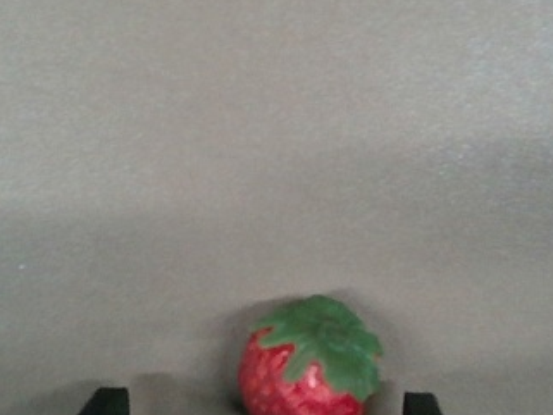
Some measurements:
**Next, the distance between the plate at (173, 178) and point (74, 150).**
not in view

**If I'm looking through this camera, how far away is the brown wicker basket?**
no brown wicker basket in this image

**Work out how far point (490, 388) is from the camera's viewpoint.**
165 mm

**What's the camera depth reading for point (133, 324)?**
163 mm

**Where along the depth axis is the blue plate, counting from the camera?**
can't see any blue plate

